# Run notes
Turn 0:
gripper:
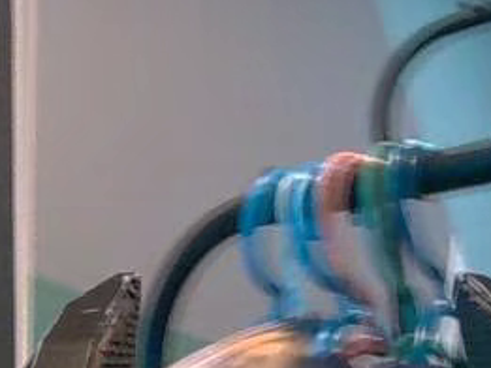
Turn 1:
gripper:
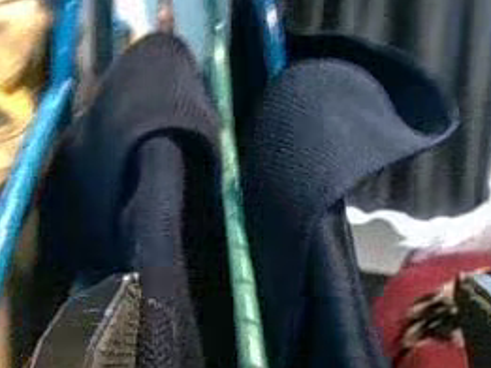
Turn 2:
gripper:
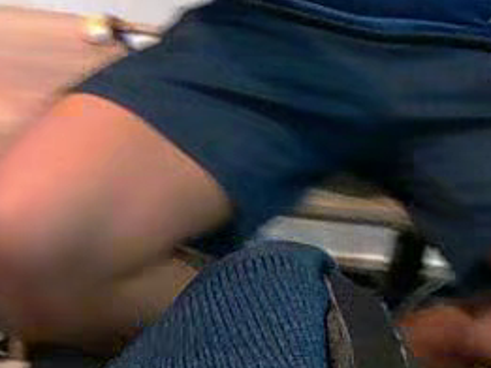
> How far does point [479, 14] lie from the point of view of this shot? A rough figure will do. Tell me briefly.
80 cm from the camera.
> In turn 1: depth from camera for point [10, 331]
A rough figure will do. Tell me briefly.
It's about 14 cm away.
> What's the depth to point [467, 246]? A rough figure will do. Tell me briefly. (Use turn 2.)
About 71 cm from the camera.
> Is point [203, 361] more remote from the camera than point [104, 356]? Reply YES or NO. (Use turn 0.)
YES
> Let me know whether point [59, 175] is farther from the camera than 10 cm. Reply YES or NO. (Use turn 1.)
YES
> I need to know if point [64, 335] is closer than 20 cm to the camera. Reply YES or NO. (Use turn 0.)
YES
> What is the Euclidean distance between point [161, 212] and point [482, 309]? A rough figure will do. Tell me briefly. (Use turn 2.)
Roughly 31 cm.
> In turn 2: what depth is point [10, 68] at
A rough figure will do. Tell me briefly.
It's roughly 99 cm from the lens.
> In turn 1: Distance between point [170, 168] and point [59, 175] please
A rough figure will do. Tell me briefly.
It's about 4 cm.
